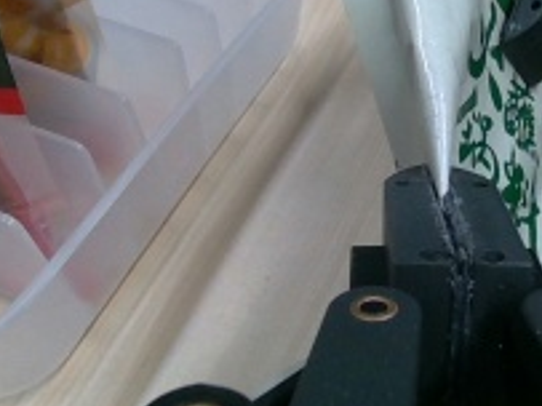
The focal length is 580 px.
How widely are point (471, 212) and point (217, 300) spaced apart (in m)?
0.14

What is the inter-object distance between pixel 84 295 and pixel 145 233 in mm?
34

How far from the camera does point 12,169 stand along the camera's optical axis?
180mm

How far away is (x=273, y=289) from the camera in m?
0.22

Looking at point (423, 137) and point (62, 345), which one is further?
point (62, 345)

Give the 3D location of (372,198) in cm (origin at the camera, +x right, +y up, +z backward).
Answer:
(4.3, 0.2, -24.1)

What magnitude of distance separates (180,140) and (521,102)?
118 millimetres

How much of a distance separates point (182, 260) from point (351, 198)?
0.07 meters

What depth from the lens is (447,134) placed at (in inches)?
4.09

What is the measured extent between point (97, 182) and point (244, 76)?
3.42 inches

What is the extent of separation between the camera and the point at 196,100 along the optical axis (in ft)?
0.69

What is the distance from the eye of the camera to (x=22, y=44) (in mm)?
201

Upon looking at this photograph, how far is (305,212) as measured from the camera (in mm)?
238

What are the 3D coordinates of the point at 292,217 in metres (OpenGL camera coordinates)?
(0.009, -0.006, -0.237)

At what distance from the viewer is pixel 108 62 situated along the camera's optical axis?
21.4cm

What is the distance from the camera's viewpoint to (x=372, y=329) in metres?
0.07

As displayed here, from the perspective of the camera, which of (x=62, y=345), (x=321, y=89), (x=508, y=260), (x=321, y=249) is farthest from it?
(x=321, y=89)

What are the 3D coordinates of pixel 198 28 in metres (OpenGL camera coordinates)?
(-0.026, 0.064, -0.220)

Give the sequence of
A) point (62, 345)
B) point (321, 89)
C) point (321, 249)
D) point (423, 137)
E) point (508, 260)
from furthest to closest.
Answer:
point (321, 89) → point (321, 249) → point (62, 345) → point (423, 137) → point (508, 260)

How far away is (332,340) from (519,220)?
82 mm

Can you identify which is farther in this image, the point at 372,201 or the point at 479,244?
the point at 372,201

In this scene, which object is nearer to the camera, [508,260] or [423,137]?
[508,260]

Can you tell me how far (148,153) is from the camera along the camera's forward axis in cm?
19.2
